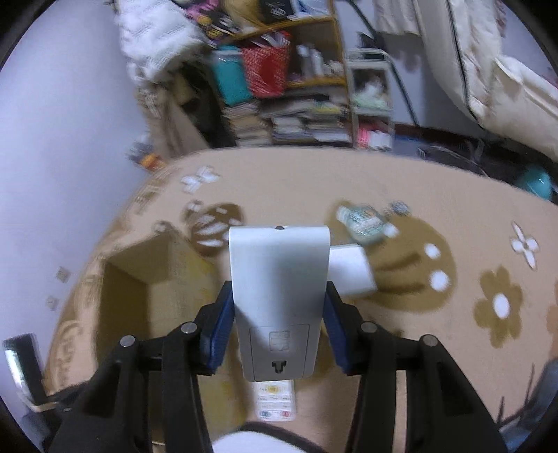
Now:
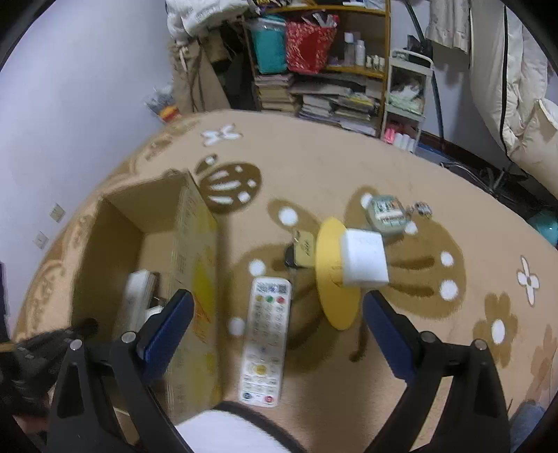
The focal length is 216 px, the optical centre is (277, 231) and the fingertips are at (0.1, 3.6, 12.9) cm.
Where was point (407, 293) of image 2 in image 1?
[397, 293]
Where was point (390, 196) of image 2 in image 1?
[363, 204]
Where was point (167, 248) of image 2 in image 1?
[168, 298]
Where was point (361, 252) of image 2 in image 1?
[343, 267]
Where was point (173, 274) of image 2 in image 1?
[175, 320]
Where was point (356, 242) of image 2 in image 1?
[336, 259]
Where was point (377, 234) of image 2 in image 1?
[356, 246]
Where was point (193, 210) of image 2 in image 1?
[183, 261]
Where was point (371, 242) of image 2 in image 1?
[351, 255]
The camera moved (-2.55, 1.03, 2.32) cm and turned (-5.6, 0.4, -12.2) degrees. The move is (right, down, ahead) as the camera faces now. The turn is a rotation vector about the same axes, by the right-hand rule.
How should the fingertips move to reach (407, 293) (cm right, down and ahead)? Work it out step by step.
Same point in image 1: (397, 293)
Lens distortion: too large to triangulate
Depth by eye ≈ 21.9 cm
Right of the camera ≈ 15.7 cm
Down from the camera ≈ 7.4 cm
Offset = (right, down, depth) − fingertips = (15.7, 7.4, 21.9) − (0.1, 3.6, 12.9) = (15.6, 3.8, 9.0) cm
Between the fingers? no
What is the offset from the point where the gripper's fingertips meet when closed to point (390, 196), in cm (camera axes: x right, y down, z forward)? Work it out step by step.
Same point in image 1: (363, 204)
Lens distortion: too large to triangulate
Depth by eye ≈ 27.1 cm
Right of the camera ≈ 15.8 cm
Down from the camera ≈ -5.0 cm
Offset = (right, down, depth) − fingertips = (15.8, -5.0, 27.1) − (0.1, 3.6, 12.9) = (15.7, -8.6, 14.2) cm
Between the fingers? no
